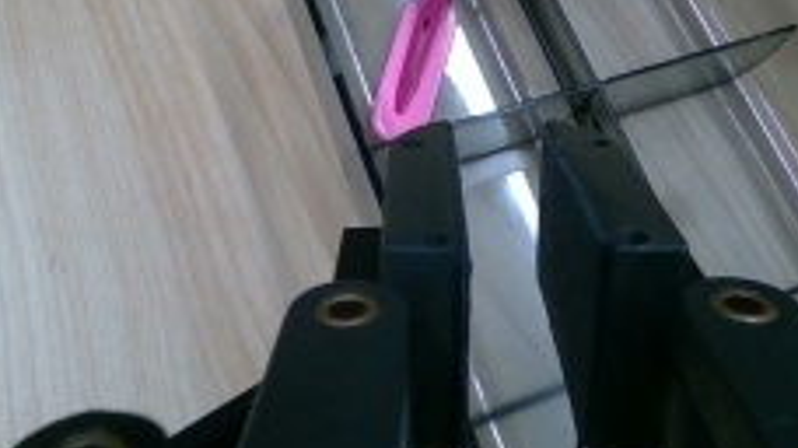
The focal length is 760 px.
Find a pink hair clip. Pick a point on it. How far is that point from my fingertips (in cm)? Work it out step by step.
Where the fingertips would meet: at (492, 177), depth ≈ 11.2 cm
Pink hair clip: at (421, 43), depth ≈ 19.7 cm
Ahead = object depth - fingertip depth = 19.7 - 11.2 = 8.5 cm
Right of the fingertips ≈ -1.2 cm
Down from the fingertips ≈ -2.9 cm
Straight-line distance = √(ahead² + right² + down²) = √(8.5² + (-1.2)² + (-2.9)²) = 9.1 cm
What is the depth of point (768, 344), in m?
0.064
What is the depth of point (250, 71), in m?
0.196
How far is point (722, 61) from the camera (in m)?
0.195
